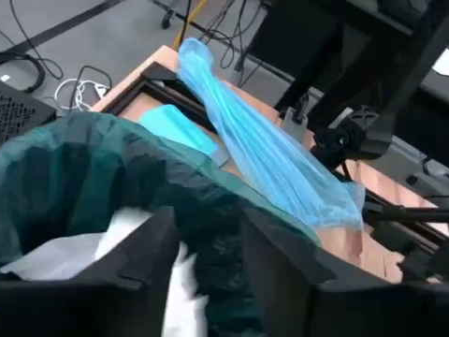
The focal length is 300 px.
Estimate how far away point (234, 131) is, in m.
0.526
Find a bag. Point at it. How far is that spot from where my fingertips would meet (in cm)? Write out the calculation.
Where the fingertips would meet: at (211, 225), depth: about 11.0 cm
Bag: at (280, 168), depth: about 49.1 cm
Ahead = object depth - fingertip depth = 49.1 - 11.0 = 38.1 cm
Right of the fingertips: about 14.6 cm
Down from the fingertips: about -2.6 cm
Straight-line distance = sqrt(ahead^2 + right^2 + down^2) = sqrt(38.1^2 + 14.6^2 + (-2.6)^2) = 40.9 cm
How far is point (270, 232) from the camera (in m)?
0.084
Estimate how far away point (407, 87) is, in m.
0.433
